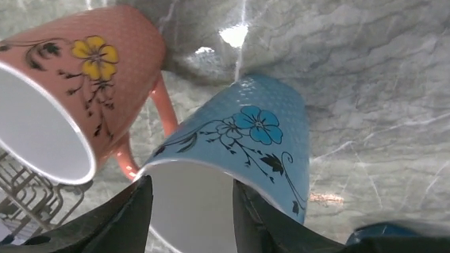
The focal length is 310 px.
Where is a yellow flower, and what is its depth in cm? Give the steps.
Pixel: (101, 52)
Edges: (75, 42), (114, 72)
Size in pixels = √((114 − 75)² + (72 − 42)²) = 49 px
Real size ≈ 2.3 cm
Depth = focal length × real size ÷ size in pixels = 310 × 2.3 ÷ 49 = 14.6 cm
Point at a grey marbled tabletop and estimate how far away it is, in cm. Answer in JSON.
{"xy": [355, 52], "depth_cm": 16.9}
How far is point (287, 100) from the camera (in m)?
0.185
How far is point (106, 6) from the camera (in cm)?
21.5
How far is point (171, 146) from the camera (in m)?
0.140
